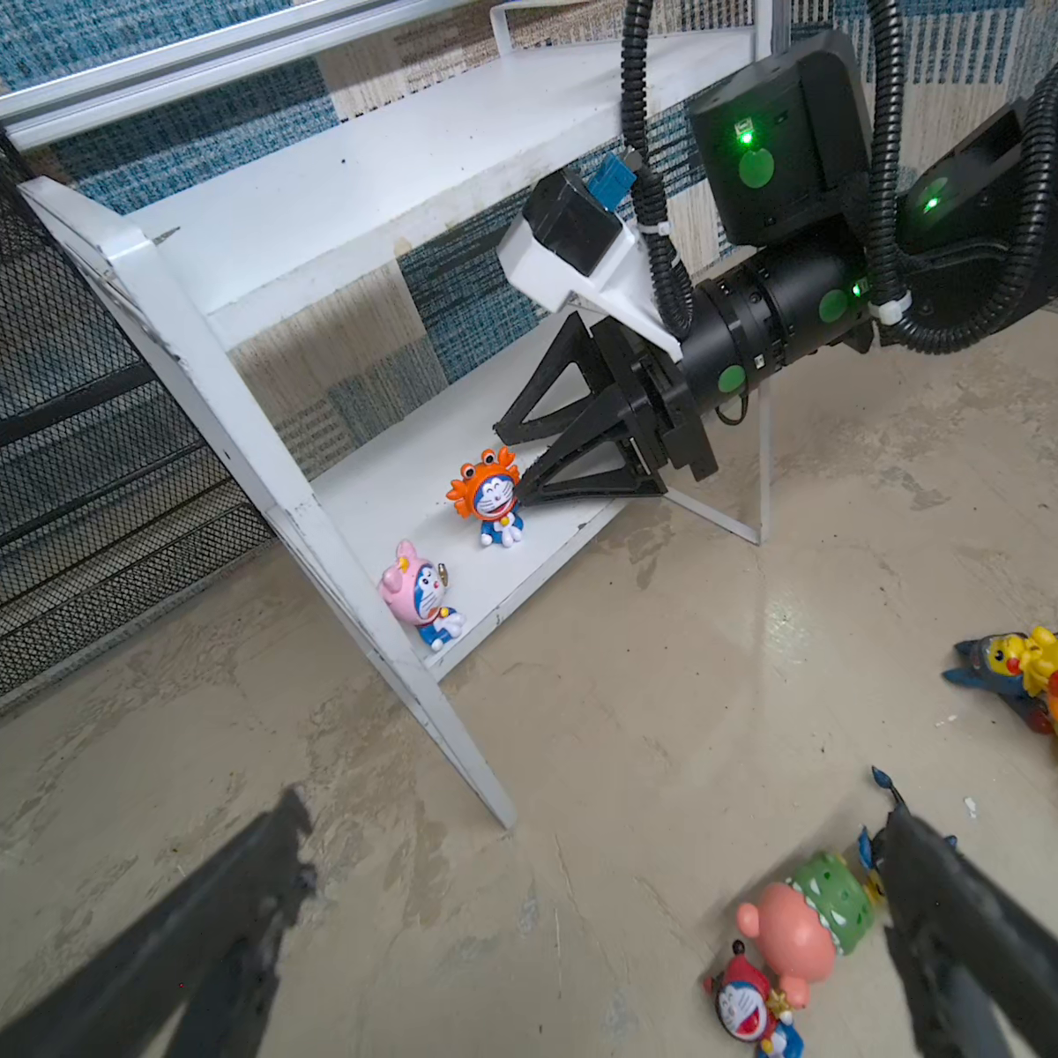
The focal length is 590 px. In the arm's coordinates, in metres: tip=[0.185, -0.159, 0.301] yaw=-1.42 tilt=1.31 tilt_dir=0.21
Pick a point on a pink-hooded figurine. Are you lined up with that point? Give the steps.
Pink-hooded figurine: pixel (419, 587)
Spot straight below the gripper: below the picture
Offset right in the picture ≈ -0.097 m
Offset up in the picture ≈ 0.144 m
Picture right, in the arm's axes = (cos(yaw), sin(yaw)) = (cos(-1.42), sin(-1.42)) = (0.150, -0.989)
Picture up, in the arm's axes = (-sin(yaw), cos(yaw)) = (0.989, 0.150)
Move = offset right × picture right + offset up × picture up = -0.097 × (0.150, -0.989) + 0.144 × (0.989, 0.150) = (0.128, 0.118) m
Goal = tip + move = (0.185, -0.159) + (0.128, 0.118) = (0.313, -0.041) m
Length of the move = √(0.128² + 0.118²) = 0.174 m
Lined up (within 0.02 m)? 0.174 ≥ 0.02, so no
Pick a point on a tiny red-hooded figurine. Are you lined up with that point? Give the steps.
Tiny red-hooded figurine: pixel (743, 1008)
Spot straight below the gripper: below the picture
Offset right in the picture ≈ 0.018 m
Offset up in the picture ≈ 0.026 m
Picture right, in the arm's axes = (cos(yaw), sin(yaw)) = (cos(-1.42), sin(-1.42)) = (0.150, -0.989)
Picture up, in the arm's axes = (-sin(yaw), cos(yaw)) = (0.989, 0.150)
Move = offset right × picture right + offset up × picture up = 0.018 × (0.150, -0.989) + 0.026 × (0.989, 0.150) = (0.028, -0.014) m
Goal = tip + move = (0.185, -0.159) + (0.028, -0.014) = (0.213, -0.173) m
Length of the move = √(0.028² + (-0.014)²) = 0.031 m
Lined up (within 0.02 m)? 0.031 ≥ 0.02, so no
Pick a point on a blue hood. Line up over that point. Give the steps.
Blue hood: pixel (974, 655)
Spot straight below the gripper: below the picture
Offset right in the picture ≈ 0.200 m
Offset up in the picture ≈ 0.189 m
Picture right, in the arm's axes = (cos(yaw), sin(yaw)) = (cos(-1.42), sin(-1.42)) = (0.150, -0.989)
Picture up, in the arm's axes = (-sin(yaw), cos(yaw)) = (0.989, 0.150)
Move = offset right × picture right + offset up × picture up = 0.200 × (0.150, -0.989) + 0.189 × (0.989, 0.150) = (0.217, -0.169) m
Goal = tip + move = (0.185, -0.159) + (0.217, -0.169) = (0.402, -0.328) m
Length of the move = √(0.217² + (-0.169)²) = 0.275 m
Already lined up (within 0.02 m)? 0.275 ≥ 0.02, so no
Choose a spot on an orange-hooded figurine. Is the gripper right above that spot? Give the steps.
Orange-hooded figurine: pixel (489, 492)
Spot straight below the gripper: below the picture
Offset right in the picture ≈ -0.070 m
Offset up in the picture ≈ 0.199 m
Picture right, in the arm's axes = (cos(yaw), sin(yaw)) = (cos(-1.42), sin(-1.42)) = (0.150, -0.989)
Picture up, in the arm's axes = (-sin(yaw), cos(yaw)) = (0.989, 0.150)
Move = offset right × picture right + offset up × picture up = -0.070 × (0.150, -0.989) + 0.199 × (0.989, 0.150) = (0.186, 0.099) m
Goal = tip + move = (0.185, -0.159) + (0.186, 0.099) = (0.371, -0.060) m
Length of the move = √(0.186² + 0.099²) = 0.211 m
Lined up (within 0.02 m)? 0.211 ≥ 0.02, so no
